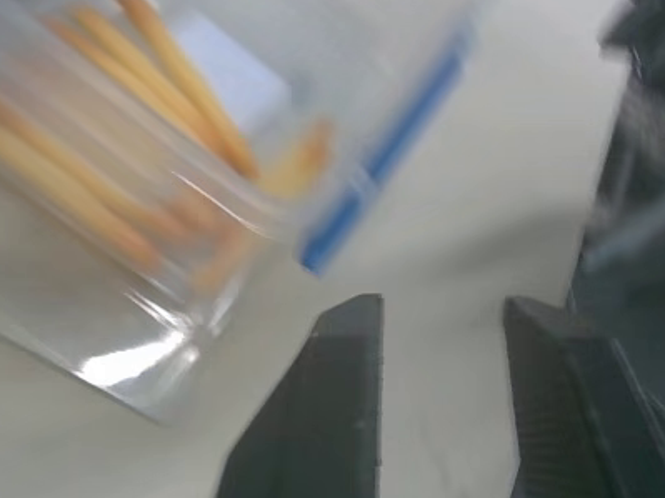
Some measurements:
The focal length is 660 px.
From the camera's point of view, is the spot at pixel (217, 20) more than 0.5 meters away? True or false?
false
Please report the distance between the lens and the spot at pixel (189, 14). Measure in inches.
The spot at pixel (189, 14) sits about 10.9 inches away.
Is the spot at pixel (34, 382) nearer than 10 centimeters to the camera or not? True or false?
false
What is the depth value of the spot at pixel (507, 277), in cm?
Somewhere near 28.6 centimeters.
